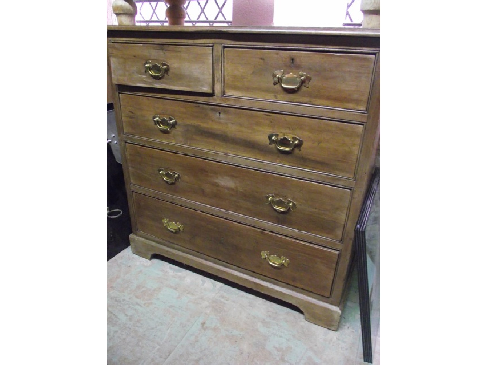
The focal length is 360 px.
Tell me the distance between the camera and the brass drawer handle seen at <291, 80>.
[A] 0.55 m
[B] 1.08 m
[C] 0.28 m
B
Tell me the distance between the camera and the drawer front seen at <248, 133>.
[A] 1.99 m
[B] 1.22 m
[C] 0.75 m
B
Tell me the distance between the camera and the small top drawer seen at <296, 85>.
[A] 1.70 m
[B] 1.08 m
B
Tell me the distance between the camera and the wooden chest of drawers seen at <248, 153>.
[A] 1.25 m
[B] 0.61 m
A
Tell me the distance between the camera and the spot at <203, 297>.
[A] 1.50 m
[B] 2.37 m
A
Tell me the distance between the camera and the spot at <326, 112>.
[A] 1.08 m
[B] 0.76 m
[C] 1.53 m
A
